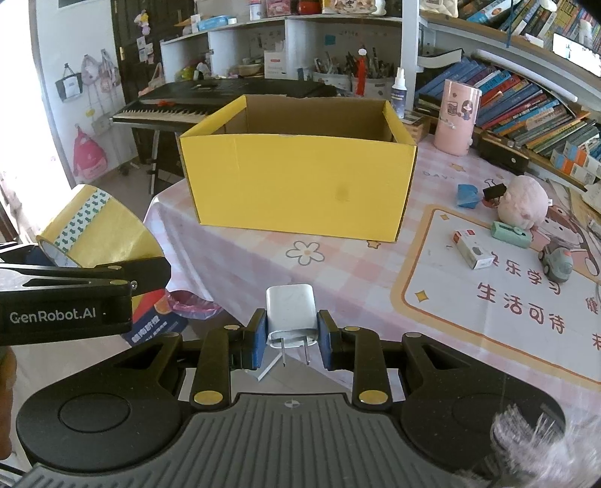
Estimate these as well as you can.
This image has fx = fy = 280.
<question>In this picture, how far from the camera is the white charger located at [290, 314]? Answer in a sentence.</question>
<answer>Relative to the camera, the white charger located at [290, 314] sits at a depth of 134 millimeters.</answer>
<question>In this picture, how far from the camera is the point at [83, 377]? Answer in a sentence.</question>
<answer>Relative to the camera, the point at [83, 377] sits at a depth of 53 millimeters.</answer>
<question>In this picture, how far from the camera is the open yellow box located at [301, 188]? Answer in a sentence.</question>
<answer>Relative to the camera, the open yellow box located at [301, 188] sits at a depth of 282 millimeters.</answer>
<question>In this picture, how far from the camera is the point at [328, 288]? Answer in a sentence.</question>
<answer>Relative to the camera, the point at [328, 288] sits at a depth of 265 millimeters.</answer>
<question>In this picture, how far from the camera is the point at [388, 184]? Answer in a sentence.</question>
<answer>Relative to the camera, the point at [388, 184] sits at a depth of 260 millimeters.</answer>
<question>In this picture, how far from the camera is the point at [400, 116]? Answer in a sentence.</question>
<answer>Relative to the camera, the point at [400, 116] sits at a depth of 542 millimeters.</answer>
